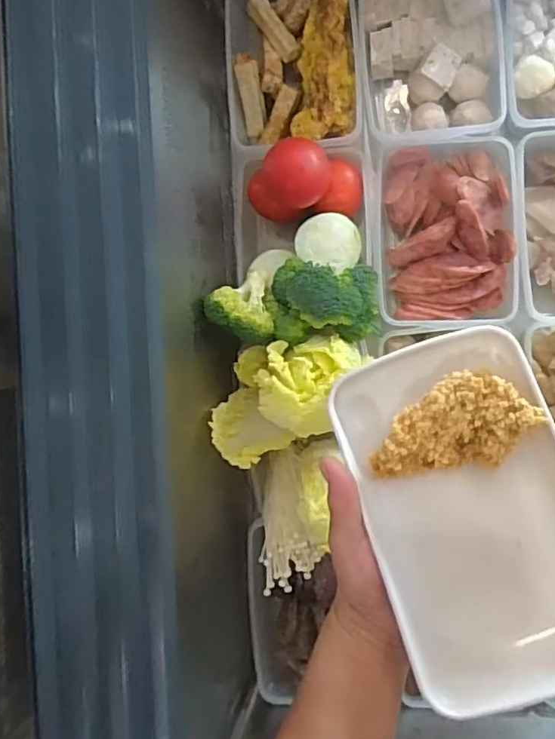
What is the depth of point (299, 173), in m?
0.49
